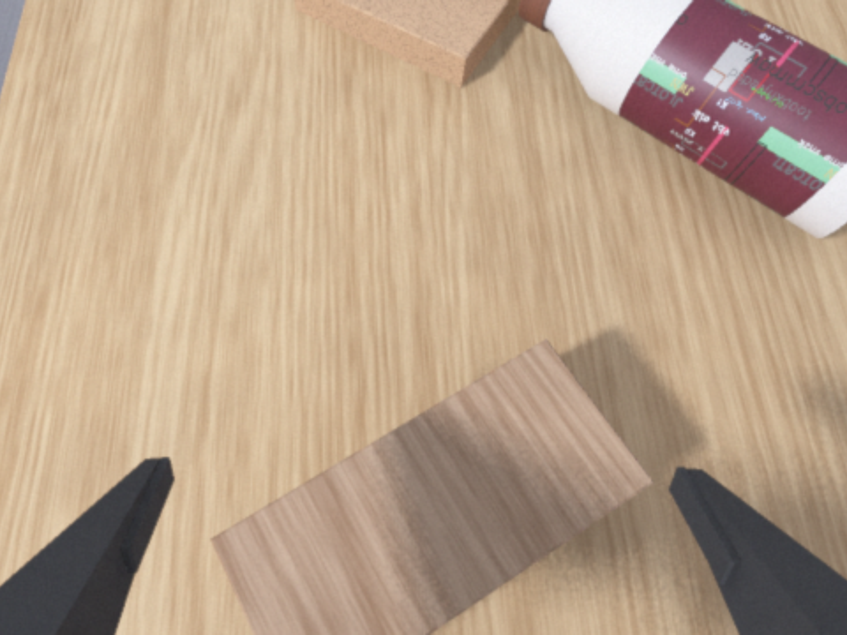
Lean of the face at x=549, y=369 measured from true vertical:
90 degrees
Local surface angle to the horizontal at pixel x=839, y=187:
66 degrees
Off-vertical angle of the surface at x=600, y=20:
37 degrees
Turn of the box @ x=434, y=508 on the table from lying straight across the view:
32 degrees
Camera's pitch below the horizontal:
67 degrees
